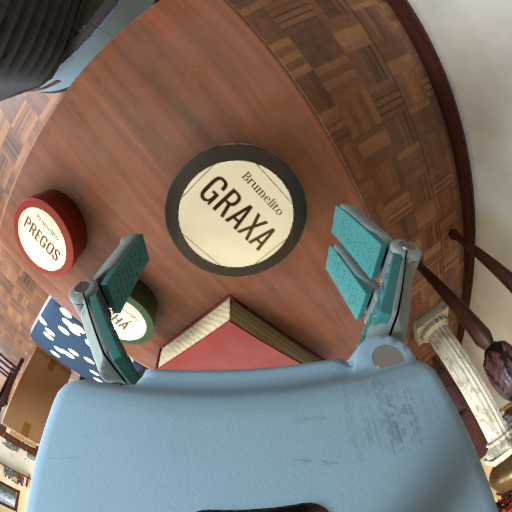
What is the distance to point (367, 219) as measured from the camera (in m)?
0.11

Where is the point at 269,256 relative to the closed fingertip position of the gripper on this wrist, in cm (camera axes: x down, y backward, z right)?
(0.6, -1.6, 1.8)

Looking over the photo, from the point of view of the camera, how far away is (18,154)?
0.46m

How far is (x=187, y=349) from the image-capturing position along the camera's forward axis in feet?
0.72

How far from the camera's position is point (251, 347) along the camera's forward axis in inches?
8.84

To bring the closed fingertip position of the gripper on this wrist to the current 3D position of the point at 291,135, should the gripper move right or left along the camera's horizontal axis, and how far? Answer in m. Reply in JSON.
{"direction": "right", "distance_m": 0.037}

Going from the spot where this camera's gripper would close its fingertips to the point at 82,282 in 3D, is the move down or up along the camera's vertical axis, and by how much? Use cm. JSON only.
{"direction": "down", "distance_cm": 1.7}

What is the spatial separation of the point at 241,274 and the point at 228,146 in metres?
0.08

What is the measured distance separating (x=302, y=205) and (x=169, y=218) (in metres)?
0.08

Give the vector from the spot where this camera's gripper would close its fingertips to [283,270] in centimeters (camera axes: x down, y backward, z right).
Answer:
(2.0, -9.5, 3.6)

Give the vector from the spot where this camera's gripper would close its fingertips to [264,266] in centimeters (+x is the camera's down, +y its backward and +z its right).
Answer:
(1.3, -2.0, 1.5)

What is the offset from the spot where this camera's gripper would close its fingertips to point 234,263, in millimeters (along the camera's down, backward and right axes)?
(11, -17, -4)

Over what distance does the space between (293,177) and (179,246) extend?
0.08 meters

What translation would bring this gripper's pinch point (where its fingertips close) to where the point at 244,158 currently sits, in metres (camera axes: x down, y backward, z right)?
(-0.044, 0.016, 0.004)

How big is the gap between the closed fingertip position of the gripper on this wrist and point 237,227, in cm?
1.1

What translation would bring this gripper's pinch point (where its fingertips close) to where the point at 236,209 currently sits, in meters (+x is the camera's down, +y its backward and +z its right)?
(-0.020, 0.002, -0.001)

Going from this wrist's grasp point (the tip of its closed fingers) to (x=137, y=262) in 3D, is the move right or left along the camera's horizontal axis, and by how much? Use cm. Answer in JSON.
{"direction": "left", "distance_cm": 5.4}

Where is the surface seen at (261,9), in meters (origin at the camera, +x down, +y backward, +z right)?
(-0.649, -0.371, 0.014)

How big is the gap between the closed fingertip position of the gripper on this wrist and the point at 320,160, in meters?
0.10

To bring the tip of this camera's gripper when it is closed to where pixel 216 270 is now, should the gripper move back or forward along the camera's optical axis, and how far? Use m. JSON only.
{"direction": "forward", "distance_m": 0.019}
